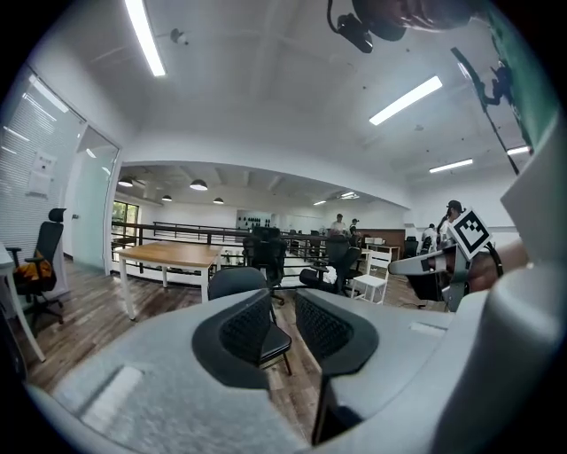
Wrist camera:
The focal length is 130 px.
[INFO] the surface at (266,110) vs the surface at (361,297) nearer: the surface at (361,297)
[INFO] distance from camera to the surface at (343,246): 253 centimeters
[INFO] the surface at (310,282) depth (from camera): 167 centimeters
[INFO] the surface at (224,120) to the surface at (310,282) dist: 321 centimeters
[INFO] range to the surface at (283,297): 201 centimeters
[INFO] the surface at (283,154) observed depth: 240 centimeters
